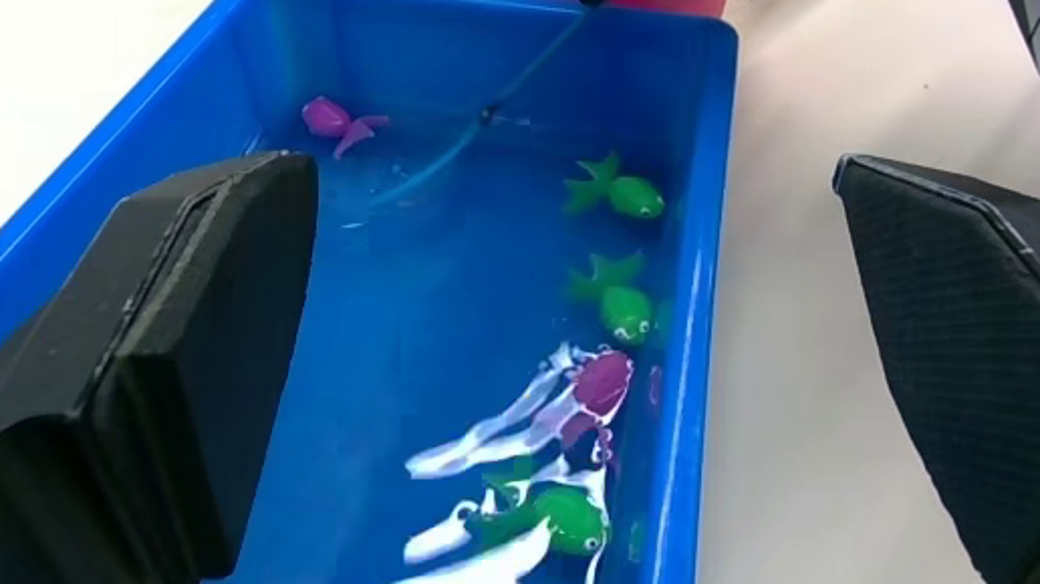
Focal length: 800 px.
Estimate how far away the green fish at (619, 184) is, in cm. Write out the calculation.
Actual size ≈ 3.4 cm
Endpoints: (565, 181), (653, 187)
Size in the image = √((653 - 565)² + (187 - 181)²) = 88 px
Depth = focal length · actual size / size in the image = 800 · 3.4 / 88 = 30.9 cm
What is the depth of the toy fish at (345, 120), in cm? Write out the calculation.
Actual size ≈ 2.4 cm
Endpoints: (323, 96), (363, 139)
Size in the image = √((363 - 323)² + (139 - 96)²) = 59 px
Depth = focal length · actual size / size in the image = 800 · 2.4 / 59 = 32.5 cm
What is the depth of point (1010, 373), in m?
0.066
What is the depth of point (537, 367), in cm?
24.2
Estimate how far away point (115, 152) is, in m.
0.234
